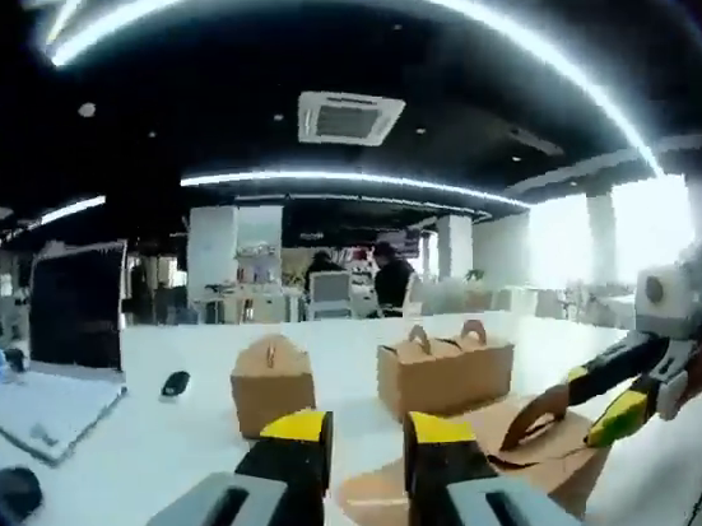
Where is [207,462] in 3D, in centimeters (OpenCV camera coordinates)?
(-15.6, 20.4, 19.3)

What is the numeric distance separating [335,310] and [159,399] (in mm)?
2458

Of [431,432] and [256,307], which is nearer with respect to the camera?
[431,432]

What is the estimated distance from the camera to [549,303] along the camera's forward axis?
3.705 metres

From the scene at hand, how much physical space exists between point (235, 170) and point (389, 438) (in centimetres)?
414.1

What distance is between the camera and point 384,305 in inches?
104.19

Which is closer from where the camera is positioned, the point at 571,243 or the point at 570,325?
the point at 570,325

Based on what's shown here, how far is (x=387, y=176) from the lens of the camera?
13.511 feet

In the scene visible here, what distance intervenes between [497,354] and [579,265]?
16.270 ft

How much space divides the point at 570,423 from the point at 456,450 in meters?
0.142

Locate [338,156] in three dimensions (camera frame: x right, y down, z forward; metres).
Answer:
(-0.184, -1.500, 3.552)

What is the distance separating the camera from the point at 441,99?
2.222 metres

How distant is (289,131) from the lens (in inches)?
112.32

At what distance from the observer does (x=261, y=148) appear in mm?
3147

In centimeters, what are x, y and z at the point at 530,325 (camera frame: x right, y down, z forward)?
(66.0, 21.4, 80.8)

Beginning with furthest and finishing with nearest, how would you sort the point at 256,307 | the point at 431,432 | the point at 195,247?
the point at 195,247 > the point at 256,307 > the point at 431,432

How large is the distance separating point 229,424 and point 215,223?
5063 millimetres

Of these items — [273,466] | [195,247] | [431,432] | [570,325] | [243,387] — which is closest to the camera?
[273,466]

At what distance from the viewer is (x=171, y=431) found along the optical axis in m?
0.237

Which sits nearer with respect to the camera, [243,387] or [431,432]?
[431,432]

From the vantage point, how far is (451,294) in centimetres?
131.4

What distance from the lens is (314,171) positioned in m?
3.825

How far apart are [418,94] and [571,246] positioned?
3.883m
